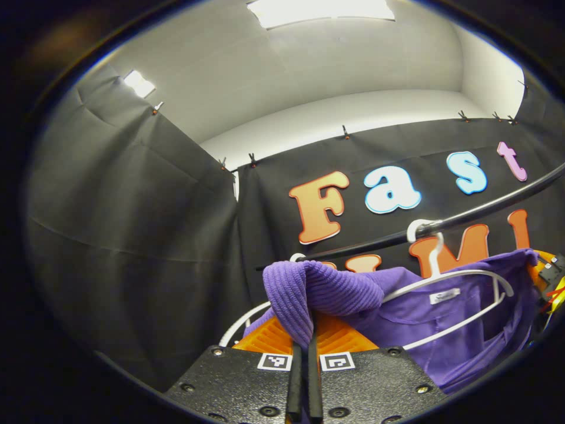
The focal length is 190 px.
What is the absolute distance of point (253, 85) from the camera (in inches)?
63.74

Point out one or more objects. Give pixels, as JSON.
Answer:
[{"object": "purple garment", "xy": [431, 320]}, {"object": "dark rail", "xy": [484, 209]}, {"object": "small white label", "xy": [445, 295]}]

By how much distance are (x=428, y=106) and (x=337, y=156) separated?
172.9 cm

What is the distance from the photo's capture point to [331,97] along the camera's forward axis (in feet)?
6.164

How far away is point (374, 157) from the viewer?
754 mm

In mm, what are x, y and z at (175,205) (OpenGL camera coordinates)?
(-414, 27, -643)

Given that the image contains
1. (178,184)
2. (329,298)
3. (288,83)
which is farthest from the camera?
(288,83)

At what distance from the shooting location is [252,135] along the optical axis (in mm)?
2081

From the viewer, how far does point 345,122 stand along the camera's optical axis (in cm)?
166.0

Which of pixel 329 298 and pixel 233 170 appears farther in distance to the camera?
pixel 233 170

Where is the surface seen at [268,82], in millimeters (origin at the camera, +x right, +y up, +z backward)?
(-220, 1608, -1601)

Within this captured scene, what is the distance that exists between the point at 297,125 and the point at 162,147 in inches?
63.80

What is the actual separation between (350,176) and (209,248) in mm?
702

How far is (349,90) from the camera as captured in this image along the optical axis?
1.748 meters

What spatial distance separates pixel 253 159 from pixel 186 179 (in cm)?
48.5

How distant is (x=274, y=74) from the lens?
149.3 cm

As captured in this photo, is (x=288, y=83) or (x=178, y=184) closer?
(x=178, y=184)

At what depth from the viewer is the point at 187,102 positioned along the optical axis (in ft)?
5.404
